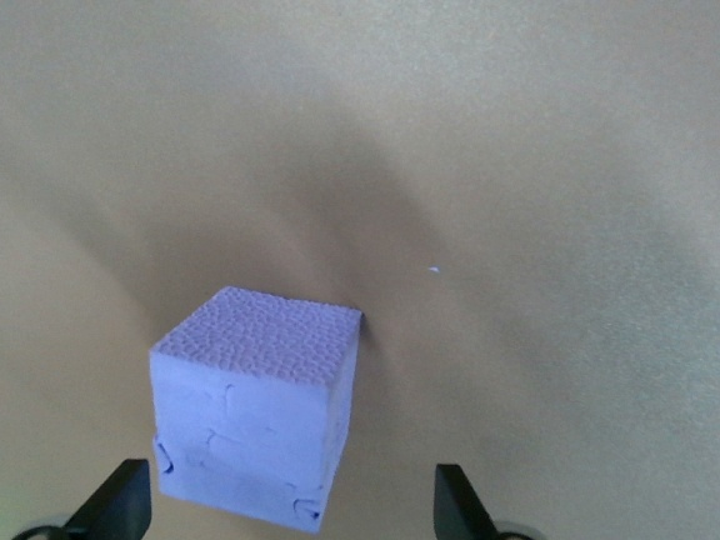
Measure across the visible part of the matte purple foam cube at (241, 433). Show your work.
Real size ≈ 8.3 cm
Endpoints: (228, 510), (266, 294)
Size in pixels = √((266 − 228)² + (510 − 294)²) = 219 px
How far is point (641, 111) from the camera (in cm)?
14.7
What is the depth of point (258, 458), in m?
0.160
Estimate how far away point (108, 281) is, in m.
0.217
